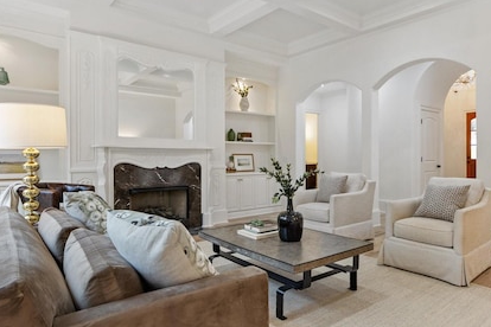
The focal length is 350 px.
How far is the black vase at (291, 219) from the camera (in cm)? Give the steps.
Opposite edges: (290, 197), (290, 242)
Real span: about 36.8 cm
Span in the image = 242 - 197 = 45 px
Depth = focal length * real span / span in the image = 350 * 36.8 / 45 = 286.2 cm
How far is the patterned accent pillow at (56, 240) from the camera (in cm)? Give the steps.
Opposite edges: (84, 225), (59, 267)
Real span: about 25.9 cm
Span in the image = sqrt((84 - 59)^2 + (267 - 225)^2) = 49 px
Depth = focal length * real span / span in the image = 350 * 25.9 / 49 = 185.0 cm
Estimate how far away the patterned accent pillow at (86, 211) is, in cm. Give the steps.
Opposite edges: (63, 194), (106, 225)
Real span: about 32.1 cm
Span in the image = sqrt((106 - 63)^2 + (225 - 194)^2) = 53 px
Depth = focal length * real span / span in the image = 350 * 32.1 / 53 = 212.0 cm
